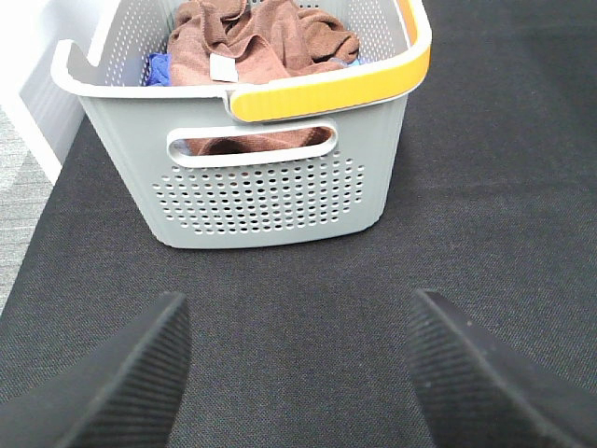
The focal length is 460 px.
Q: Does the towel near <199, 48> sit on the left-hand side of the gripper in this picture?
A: Yep
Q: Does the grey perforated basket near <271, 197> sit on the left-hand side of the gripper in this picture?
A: Yep
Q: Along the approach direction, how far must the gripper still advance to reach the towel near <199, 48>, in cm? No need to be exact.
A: 41 centimeters from the fingertips.
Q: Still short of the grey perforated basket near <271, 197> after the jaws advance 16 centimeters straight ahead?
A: Yep
